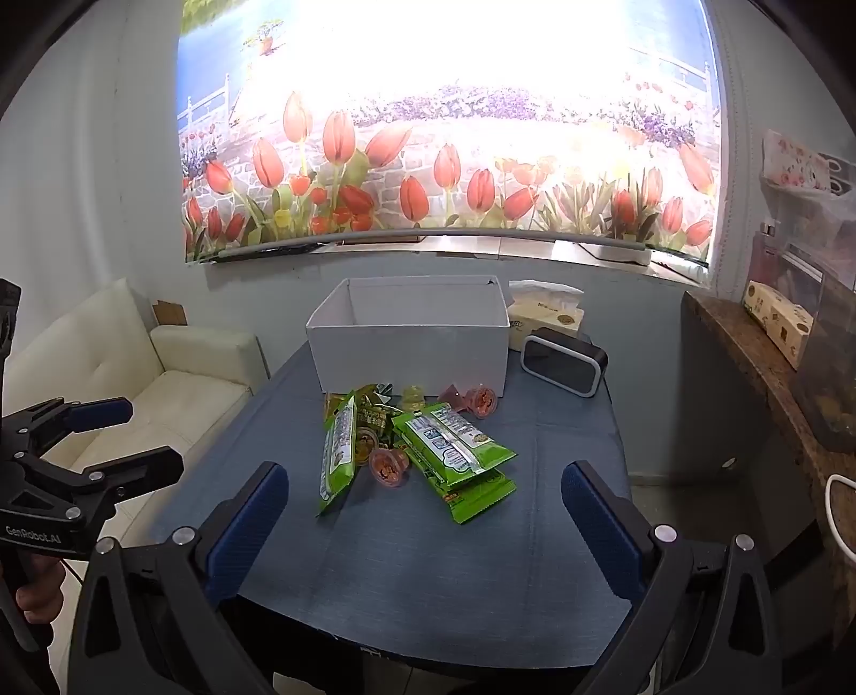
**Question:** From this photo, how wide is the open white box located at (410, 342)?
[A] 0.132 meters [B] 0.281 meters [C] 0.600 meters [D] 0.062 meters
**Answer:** [B] 0.281 meters

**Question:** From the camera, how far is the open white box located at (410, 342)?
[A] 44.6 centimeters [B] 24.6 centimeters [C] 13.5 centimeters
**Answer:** [A] 44.6 centimeters

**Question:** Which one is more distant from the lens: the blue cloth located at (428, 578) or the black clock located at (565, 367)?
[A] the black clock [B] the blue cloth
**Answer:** [A] the black clock

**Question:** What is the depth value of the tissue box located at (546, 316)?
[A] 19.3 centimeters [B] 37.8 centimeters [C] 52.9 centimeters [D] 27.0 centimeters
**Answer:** [C] 52.9 centimeters

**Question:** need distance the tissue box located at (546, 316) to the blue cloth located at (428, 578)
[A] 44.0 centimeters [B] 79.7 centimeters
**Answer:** [A] 44.0 centimeters

